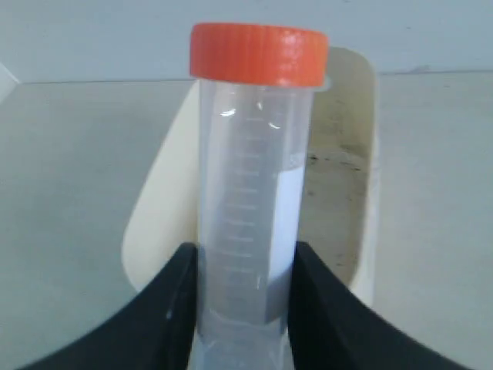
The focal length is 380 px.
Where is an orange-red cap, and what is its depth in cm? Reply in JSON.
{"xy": [259, 52], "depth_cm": 8.2}
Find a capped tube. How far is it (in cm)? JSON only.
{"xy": [258, 177], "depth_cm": 9.2}
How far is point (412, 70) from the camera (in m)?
0.478
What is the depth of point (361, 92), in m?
0.346
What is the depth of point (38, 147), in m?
0.654
